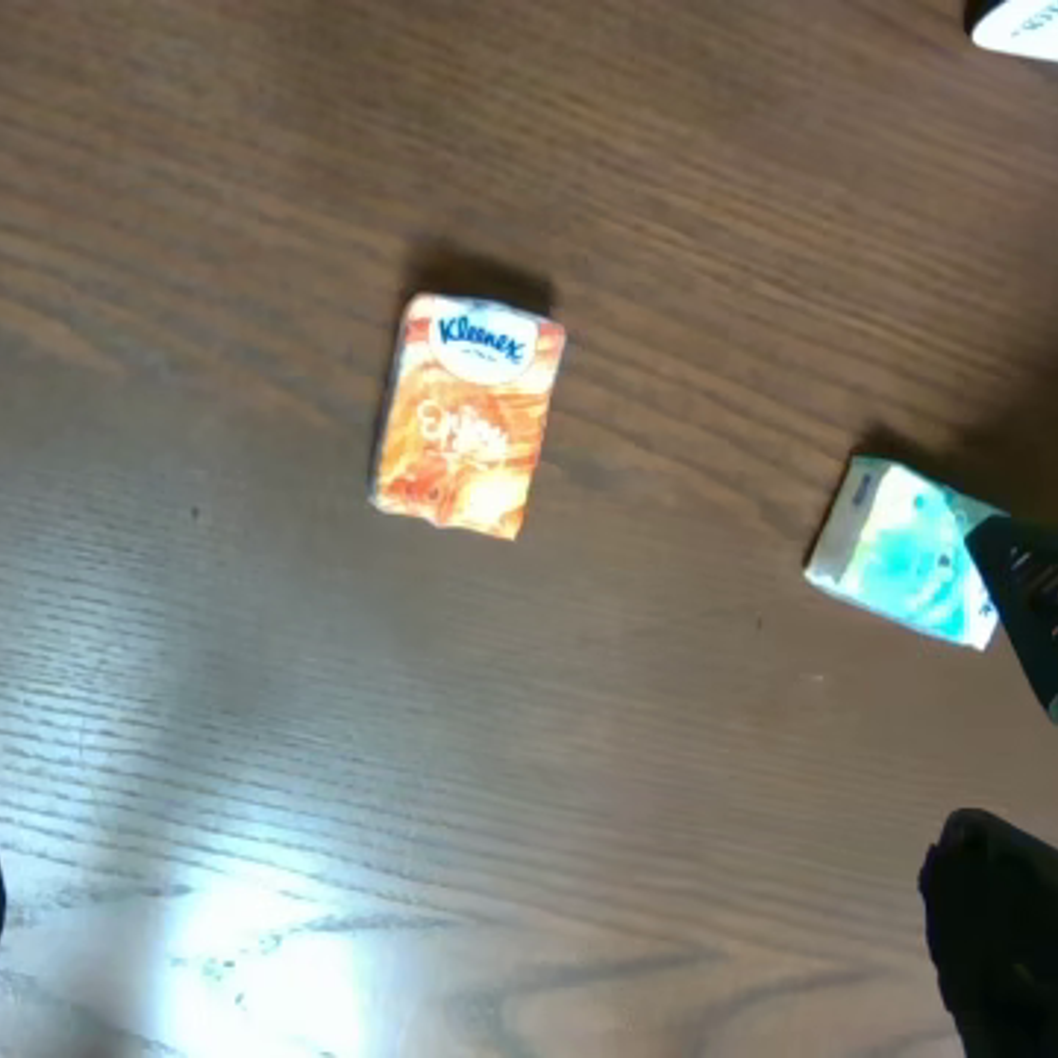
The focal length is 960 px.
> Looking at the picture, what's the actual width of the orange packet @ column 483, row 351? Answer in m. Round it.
0.05m
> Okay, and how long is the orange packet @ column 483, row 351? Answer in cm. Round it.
8cm
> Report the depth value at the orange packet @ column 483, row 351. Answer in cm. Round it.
31cm
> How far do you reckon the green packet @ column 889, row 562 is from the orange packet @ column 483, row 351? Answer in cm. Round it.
17cm
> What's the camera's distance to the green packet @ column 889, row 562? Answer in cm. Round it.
35cm
